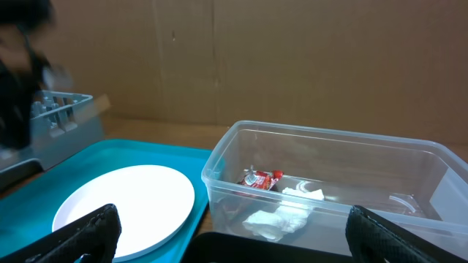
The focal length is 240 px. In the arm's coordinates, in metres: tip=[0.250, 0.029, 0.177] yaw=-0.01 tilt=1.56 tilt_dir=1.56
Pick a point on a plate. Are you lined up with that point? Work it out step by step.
Plate: pixel (150, 192)
Going straight down, the gripper lands: below the image
Error right in the image: about -0.129 m
Error up in the image: about 0.228 m
Image right, in the arm's axes = (cos(yaw), sin(yaw)) = (cos(-0.01), sin(-0.01)) = (1.000, -0.010)
Image up, in the arm's axes = (-sin(yaw), cos(yaw)) = (0.010, 1.000)
Move = error right * image right + error up * image up = -0.129 * (1.000, -0.010) + 0.228 * (0.010, 1.000) = (-0.127, 0.229) m
New position = tip + move = (0.250, 0.029) + (-0.127, 0.229) = (0.123, 0.258) m
Length of the move = sqrt((-0.127)^2 + 0.229^2) = 0.262 m
Lined up (within 0.02 m)? 0.262 >= 0.02, so no
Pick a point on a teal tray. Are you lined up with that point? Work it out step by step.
Teal tray: pixel (30, 207)
Going straight down, the gripper lands: below the image
Error right in the image: about -0.306 m
Error up in the image: about 0.200 m
Image right, in the arm's axes = (cos(yaw), sin(yaw)) = (cos(-0.01), sin(-0.01)) = (1.000, -0.010)
Image up, in the arm's axes = (-sin(yaw), cos(yaw)) = (0.010, 1.000)
Move = error right * image right + error up * image up = -0.306 * (1.000, -0.010) + 0.200 * (0.010, 1.000) = (-0.304, 0.203) m
New position = tip + move = (0.250, 0.029) + (-0.304, 0.203) = (-0.054, 0.232) m
Length of the move = sqrt((-0.304)^2 + 0.203^2) = 0.366 m
Lined up (within 0.02 m)? 0.366 >= 0.02, so no
